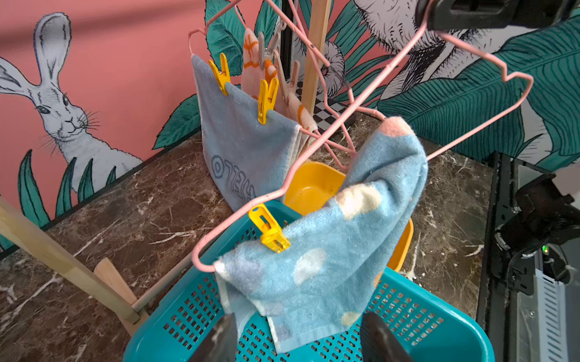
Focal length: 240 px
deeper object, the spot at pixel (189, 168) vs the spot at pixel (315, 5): spot at pixel (189, 168)
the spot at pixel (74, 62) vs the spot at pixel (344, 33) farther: spot at pixel (344, 33)
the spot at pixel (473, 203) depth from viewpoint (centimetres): 56.2
